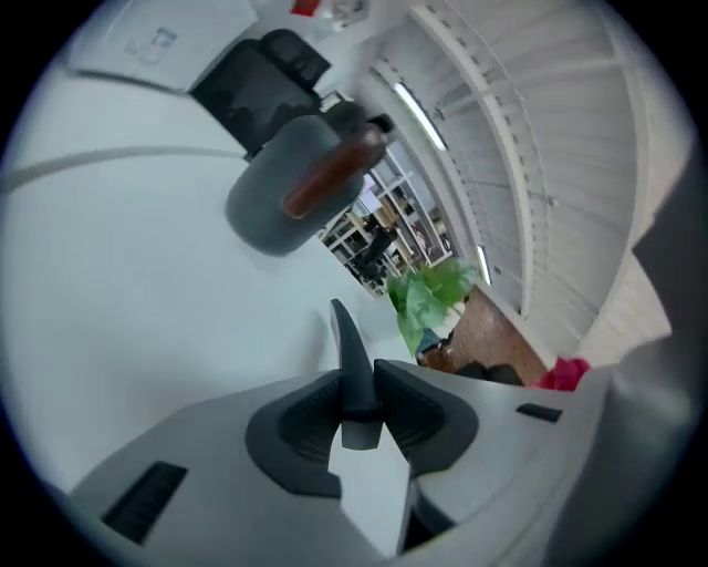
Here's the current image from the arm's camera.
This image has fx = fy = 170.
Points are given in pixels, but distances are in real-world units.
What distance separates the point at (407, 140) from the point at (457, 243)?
I'd say 2.86 m.
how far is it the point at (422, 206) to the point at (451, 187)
Roughly 0.96 m.
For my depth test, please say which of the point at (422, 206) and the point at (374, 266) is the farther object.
The point at (422, 206) lies farther out.
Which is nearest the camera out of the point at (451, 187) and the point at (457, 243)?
The point at (451, 187) is closer to the camera.
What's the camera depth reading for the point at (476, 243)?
3.55 m from the camera.
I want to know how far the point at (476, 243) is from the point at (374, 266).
It's about 2.95 m.
